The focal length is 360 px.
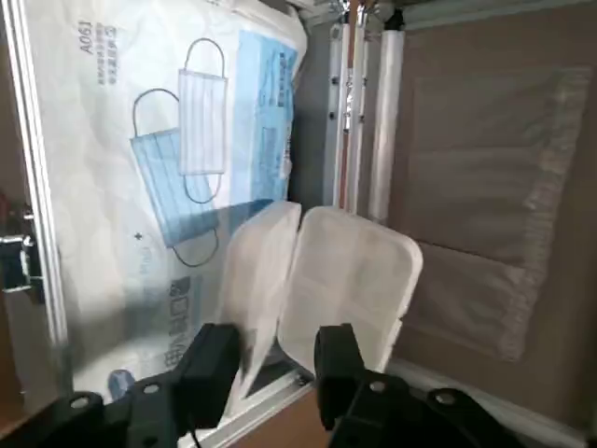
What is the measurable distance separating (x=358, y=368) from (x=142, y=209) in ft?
0.392

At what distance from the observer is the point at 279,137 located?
0.209m

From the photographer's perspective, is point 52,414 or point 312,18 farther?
point 312,18

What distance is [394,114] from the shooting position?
9.17 inches

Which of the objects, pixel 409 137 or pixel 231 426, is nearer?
pixel 231 426

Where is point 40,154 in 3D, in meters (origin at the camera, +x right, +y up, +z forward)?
(-0.084, 0.024, 0.115)

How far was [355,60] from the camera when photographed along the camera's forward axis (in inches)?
8.31

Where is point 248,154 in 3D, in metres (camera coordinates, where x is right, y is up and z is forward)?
(-0.029, 0.040, 0.198)

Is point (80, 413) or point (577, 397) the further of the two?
point (577, 397)

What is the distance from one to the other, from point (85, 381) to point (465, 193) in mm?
221

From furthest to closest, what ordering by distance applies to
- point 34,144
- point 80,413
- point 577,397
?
point 577,397
point 34,144
point 80,413

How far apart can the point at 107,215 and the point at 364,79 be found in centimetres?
16.0

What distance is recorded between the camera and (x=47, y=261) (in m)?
0.119

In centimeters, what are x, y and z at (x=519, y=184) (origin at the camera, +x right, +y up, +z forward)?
(11.6, 2.3, 19.1)

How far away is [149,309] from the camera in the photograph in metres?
0.184

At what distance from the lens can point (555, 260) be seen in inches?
7.31

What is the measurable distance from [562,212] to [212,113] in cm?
18.1

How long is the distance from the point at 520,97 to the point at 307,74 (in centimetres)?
12.0

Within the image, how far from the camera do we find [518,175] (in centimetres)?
19.0

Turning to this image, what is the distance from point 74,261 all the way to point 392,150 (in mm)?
190

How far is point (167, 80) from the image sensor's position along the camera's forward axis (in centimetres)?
15.8

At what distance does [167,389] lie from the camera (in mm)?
97

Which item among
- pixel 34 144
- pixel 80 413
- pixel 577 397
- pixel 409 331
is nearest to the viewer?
pixel 80 413
